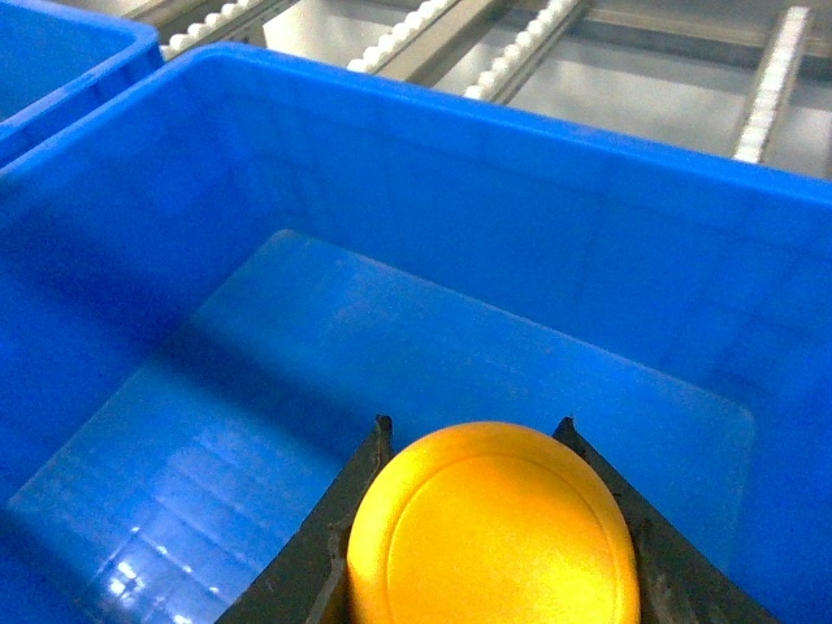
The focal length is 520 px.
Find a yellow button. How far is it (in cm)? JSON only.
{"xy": [494, 533], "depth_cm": 6.7}
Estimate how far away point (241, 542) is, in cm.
30.9
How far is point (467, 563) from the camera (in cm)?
6.5
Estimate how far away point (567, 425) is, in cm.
11.3
